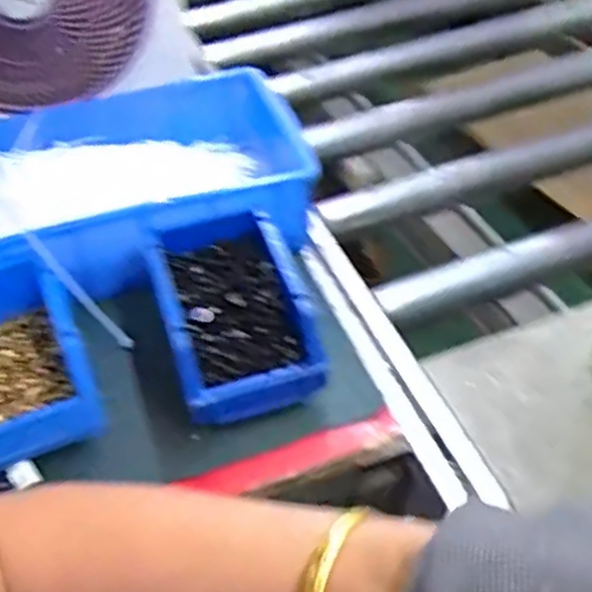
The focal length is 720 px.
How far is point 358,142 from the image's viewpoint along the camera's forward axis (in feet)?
2.94

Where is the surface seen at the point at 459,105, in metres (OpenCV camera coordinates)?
(0.213, -0.248, 0.952)

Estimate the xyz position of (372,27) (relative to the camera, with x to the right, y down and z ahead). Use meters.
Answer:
(0.119, -0.417, 1.143)

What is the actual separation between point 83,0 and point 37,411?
481 millimetres

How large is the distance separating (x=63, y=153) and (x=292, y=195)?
0.832 feet

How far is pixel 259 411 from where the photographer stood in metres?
0.51

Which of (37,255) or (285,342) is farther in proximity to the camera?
(37,255)

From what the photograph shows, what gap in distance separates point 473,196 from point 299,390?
0.41 m

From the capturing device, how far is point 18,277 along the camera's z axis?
570 mm

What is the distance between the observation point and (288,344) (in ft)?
1.68

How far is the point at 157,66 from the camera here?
910 millimetres

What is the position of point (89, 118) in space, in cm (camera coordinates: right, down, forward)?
(-20.7, -17.8, 72.7)

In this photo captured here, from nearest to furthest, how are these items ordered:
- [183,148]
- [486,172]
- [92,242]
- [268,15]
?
[92,242], [183,148], [486,172], [268,15]

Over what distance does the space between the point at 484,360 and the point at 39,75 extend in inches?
25.34

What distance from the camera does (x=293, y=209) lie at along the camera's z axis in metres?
0.62

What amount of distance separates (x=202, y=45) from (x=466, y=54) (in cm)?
39.3

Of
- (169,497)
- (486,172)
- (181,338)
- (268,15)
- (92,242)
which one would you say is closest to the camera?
(169,497)

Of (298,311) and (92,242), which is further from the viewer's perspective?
(92,242)

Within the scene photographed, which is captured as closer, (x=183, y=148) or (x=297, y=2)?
(x=183, y=148)

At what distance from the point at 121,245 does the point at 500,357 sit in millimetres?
318

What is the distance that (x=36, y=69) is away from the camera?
866 mm

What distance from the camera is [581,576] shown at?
8.47 inches

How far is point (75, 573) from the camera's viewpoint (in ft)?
1.04
